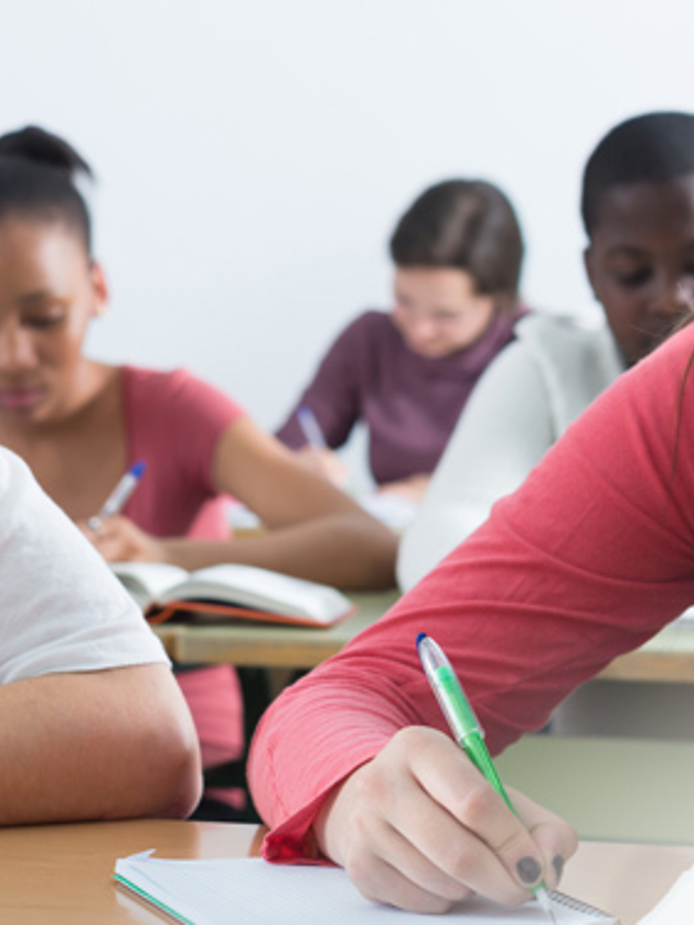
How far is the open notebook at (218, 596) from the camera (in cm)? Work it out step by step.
Opposite edges: (128, 588), (351, 601)
Real size ≈ 23.7 cm
Size in pixels = √((351 − 128)² + (601 − 588)²) = 223 px
Focal length ≈ 1750 px
Distance from the camera = focal length × real size ÷ size in pixels = 1750 × 23.7 ÷ 223 = 186.0 cm
